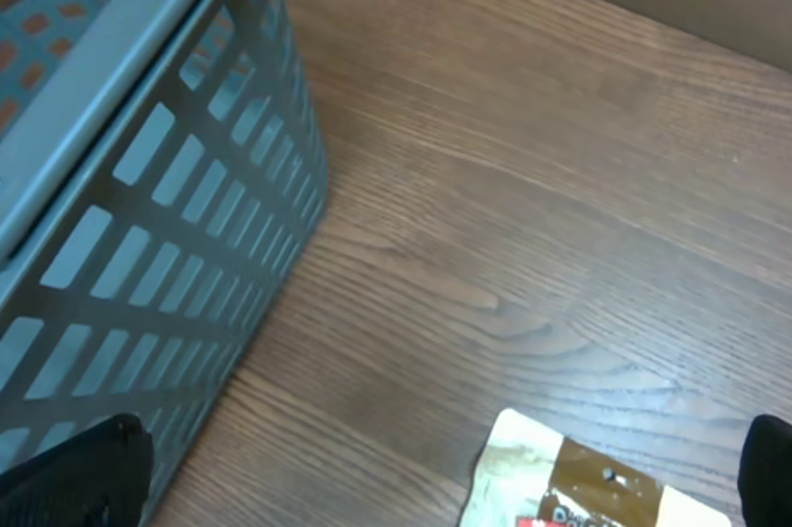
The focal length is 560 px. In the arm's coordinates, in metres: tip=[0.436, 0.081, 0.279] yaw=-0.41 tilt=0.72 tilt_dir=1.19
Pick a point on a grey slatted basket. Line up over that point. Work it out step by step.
Grey slatted basket: at (89, 283)
Going straight down, the gripper lands at: (446, 415)
Offset right in the picture ≈ -0.114 m
Offset up in the picture ≈ 0.043 m
Picture right, in the arm's axes = (cos(yaw), sin(yaw)) = (cos(-0.41), sin(-0.41)) = (0.917, -0.399)
Picture up, in the arm's axes = (-sin(yaw), cos(yaw)) = (0.399, 0.917)
Move = offset right * picture right + offset up * picture up = -0.114 * (0.917, -0.399) + 0.043 * (0.399, 0.917) = (-0.087, 0.085) m
New position = tip + move = (0.436, 0.081) + (-0.087, 0.085) = (0.349, 0.166) m
Length of the move = sqrt((-0.087)^2 + 0.085^2) = 0.122 m
Lined up already (within 0.02 m)? 0.122 >= 0.02, so no
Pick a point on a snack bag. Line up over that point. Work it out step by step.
Snack bag: at (552, 481)
Going straight down, the gripper lands at: (446, 415)
Offset right in the picture ≈ 0.067 m
Offset up in the picture ≈ -0.039 m
Picture right, in the arm's axes = (cos(yaw), sin(yaw)) = (cos(-0.41), sin(-0.41)) = (0.917, -0.399)
Picture up, in the arm's axes = (-sin(yaw), cos(yaw)) = (0.399, 0.917)
Move = offset right * picture right + offset up * picture up = 0.067 * (0.917, -0.399) + (-0.039) * (0.399, 0.917) = (0.046, -0.062) m
New position = tip + move = (0.436, 0.081) + (0.046, -0.062) = (0.482, 0.019) m
Length of the move = sqrt(0.046^2 + (-0.062)^2) = 0.077 m
Lined up already (within 0.02 m)? 0.077 >= 0.02, so no
